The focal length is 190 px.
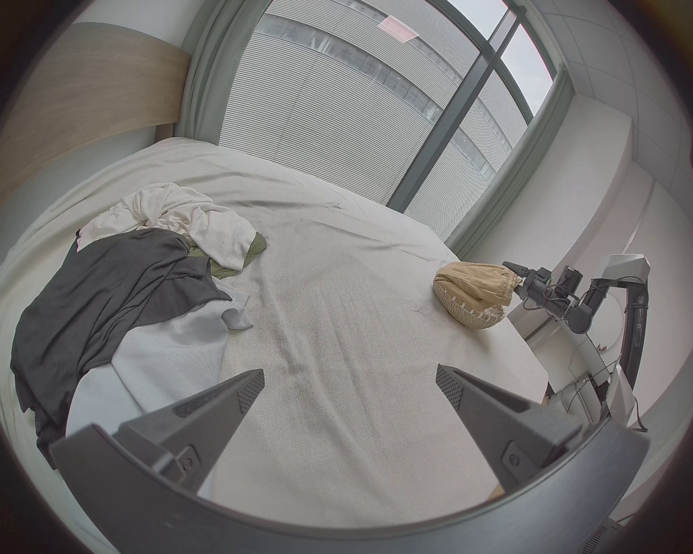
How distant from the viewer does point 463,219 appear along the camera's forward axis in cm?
158.3

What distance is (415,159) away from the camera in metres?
1.25

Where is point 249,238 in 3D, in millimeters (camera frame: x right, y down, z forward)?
(-186, -75, 334)

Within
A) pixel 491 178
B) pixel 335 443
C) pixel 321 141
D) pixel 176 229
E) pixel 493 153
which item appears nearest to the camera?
pixel 335 443

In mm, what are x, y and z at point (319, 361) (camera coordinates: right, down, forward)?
(-38, 123, 256)

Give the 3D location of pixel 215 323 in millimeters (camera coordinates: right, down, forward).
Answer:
(-157, 56, 194)

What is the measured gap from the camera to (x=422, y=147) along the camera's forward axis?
119.3 centimetres

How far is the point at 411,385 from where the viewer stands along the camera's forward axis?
290mm

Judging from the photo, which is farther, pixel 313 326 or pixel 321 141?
pixel 321 141

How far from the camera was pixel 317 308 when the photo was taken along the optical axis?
32.5 cm

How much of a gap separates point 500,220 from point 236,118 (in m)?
2.39

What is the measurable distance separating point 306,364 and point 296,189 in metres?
0.68

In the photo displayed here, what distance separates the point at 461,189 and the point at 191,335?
191.7 cm

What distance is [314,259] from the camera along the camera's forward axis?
0.42 metres

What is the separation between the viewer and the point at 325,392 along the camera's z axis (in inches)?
8.84

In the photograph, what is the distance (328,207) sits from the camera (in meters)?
0.69

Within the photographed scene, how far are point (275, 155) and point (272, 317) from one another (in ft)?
3.75

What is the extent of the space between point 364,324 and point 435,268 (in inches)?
22.13

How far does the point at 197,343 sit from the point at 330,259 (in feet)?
1.08

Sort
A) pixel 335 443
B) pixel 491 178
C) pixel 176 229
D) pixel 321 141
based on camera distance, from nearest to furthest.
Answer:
pixel 335 443, pixel 176 229, pixel 321 141, pixel 491 178

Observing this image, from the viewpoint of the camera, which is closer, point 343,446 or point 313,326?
point 343,446

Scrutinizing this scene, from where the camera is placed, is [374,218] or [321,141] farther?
[321,141]

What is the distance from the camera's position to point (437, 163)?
3.927 feet
